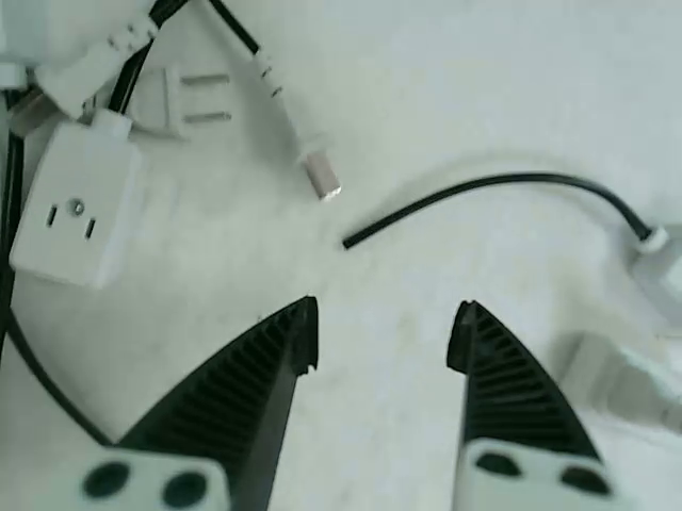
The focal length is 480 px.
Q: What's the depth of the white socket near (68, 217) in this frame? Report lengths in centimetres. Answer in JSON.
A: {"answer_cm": 15.9}
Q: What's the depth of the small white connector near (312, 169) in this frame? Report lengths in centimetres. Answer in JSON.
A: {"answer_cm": 17.8}
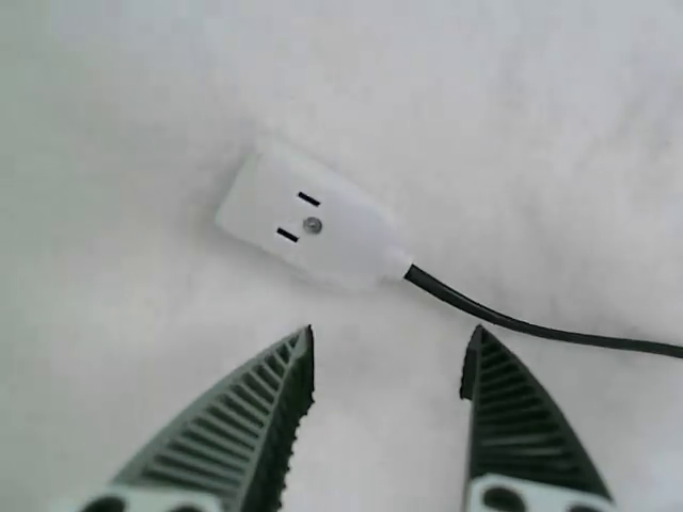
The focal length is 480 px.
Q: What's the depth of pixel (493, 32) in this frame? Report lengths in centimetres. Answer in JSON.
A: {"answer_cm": 11.9}
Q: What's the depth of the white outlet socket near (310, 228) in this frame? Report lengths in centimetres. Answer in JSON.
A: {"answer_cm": 12.5}
